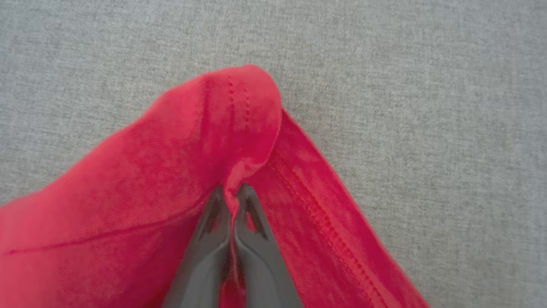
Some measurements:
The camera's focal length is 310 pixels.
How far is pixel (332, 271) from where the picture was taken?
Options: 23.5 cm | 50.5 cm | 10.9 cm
10.9 cm

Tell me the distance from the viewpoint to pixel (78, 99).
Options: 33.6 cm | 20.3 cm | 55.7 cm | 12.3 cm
12.3 cm

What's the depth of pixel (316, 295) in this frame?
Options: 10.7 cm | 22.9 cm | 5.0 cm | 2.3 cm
10.7 cm

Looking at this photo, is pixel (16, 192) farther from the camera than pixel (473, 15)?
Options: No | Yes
No

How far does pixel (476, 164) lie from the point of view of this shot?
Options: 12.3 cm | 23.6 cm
12.3 cm

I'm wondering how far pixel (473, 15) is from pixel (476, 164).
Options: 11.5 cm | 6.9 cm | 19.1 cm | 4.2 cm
6.9 cm

